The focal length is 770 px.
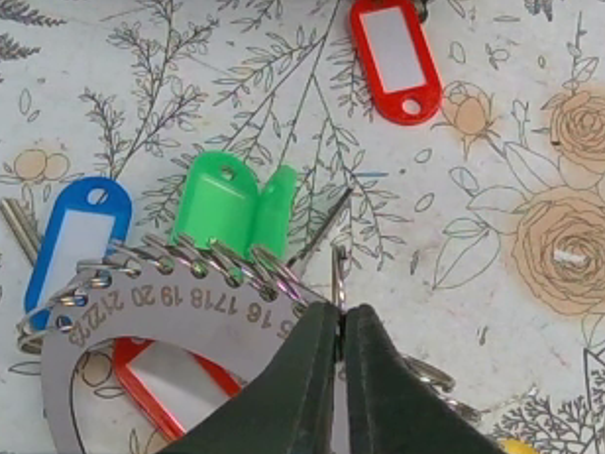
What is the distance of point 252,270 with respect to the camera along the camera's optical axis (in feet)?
0.577

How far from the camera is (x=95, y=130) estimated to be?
0.236 meters

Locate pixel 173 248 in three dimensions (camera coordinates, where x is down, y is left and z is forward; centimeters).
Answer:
(0.5, 2.9, 17.7)

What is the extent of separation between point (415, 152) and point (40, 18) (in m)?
0.128

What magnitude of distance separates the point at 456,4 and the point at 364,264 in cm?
9.6

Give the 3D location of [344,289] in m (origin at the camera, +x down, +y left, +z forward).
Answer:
(0.018, -0.012, 0.215)

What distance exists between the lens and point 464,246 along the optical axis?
220 millimetres

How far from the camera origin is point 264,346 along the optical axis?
0.591ft

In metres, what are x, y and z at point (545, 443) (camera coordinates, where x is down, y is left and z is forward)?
(0.057, -0.064, 0.199)

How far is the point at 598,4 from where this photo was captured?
250 millimetres

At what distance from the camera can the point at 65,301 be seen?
0.594 ft

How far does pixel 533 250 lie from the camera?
21.9 cm

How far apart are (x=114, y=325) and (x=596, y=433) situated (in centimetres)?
12.8

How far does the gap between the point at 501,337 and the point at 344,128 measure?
0.256 feet

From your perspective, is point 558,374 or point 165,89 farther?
point 165,89

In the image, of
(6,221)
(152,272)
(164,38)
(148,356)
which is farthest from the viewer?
(164,38)

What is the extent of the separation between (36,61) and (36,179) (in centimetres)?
4.1

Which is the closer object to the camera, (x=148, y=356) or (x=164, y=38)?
(x=148, y=356)

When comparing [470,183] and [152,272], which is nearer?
[152,272]

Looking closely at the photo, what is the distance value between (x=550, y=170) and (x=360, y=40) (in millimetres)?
72

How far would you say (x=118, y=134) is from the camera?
0.235 meters

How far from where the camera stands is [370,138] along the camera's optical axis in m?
0.233

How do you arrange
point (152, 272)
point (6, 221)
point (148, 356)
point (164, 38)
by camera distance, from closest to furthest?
point (152, 272)
point (148, 356)
point (6, 221)
point (164, 38)
